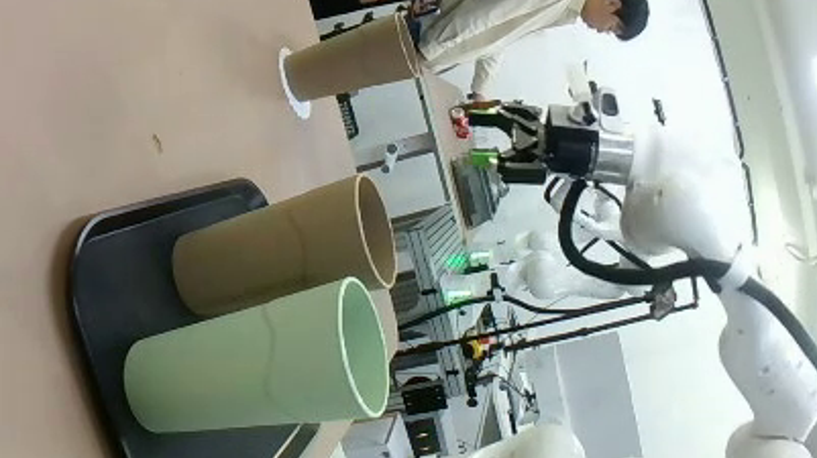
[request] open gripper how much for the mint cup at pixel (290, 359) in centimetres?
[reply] ~6.8 centimeters
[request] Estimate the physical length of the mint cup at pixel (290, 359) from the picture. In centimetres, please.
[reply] ~16.7 centimeters
